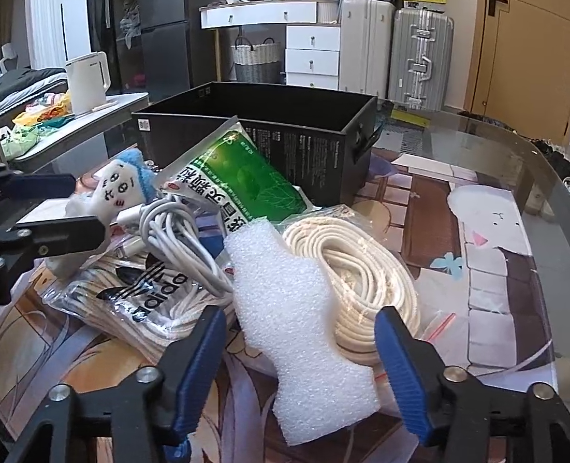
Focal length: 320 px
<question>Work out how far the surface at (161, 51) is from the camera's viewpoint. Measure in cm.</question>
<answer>~203.1 centimeters</answer>
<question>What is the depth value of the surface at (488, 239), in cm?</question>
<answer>~21.3 centimeters</answer>
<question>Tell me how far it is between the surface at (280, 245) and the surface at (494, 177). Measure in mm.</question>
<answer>~297 millimeters</answer>
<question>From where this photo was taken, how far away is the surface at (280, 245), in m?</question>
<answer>~0.132 meters</answer>
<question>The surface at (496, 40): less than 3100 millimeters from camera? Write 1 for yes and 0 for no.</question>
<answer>1</answer>
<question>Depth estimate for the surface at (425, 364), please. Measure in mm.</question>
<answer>~77 millimeters</answer>
